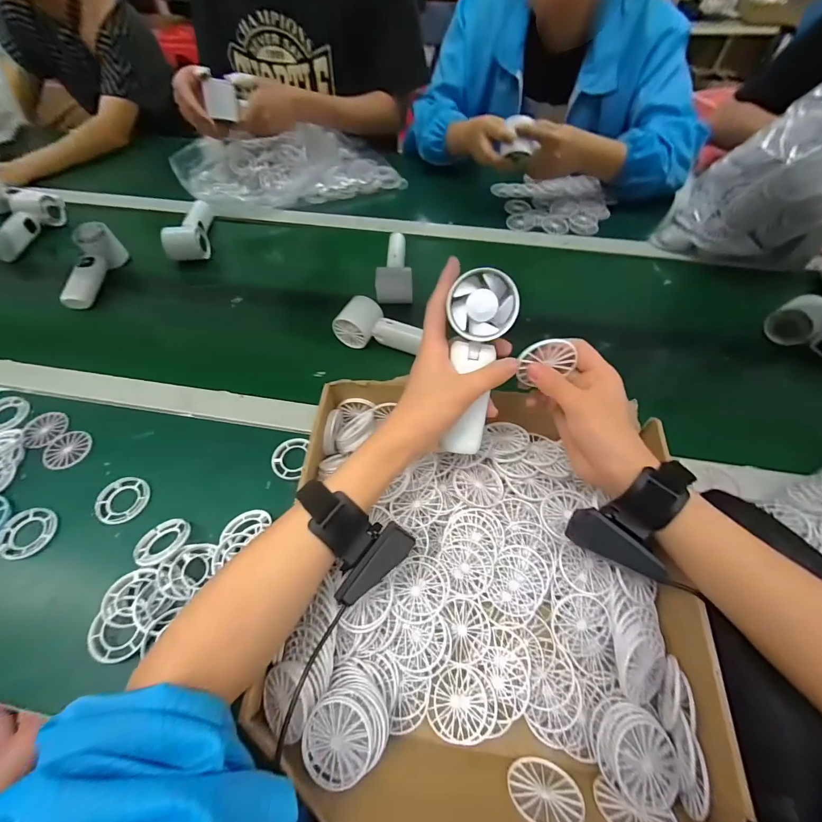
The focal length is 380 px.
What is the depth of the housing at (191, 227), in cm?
67.9
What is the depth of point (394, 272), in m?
0.59
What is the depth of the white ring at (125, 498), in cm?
41.8
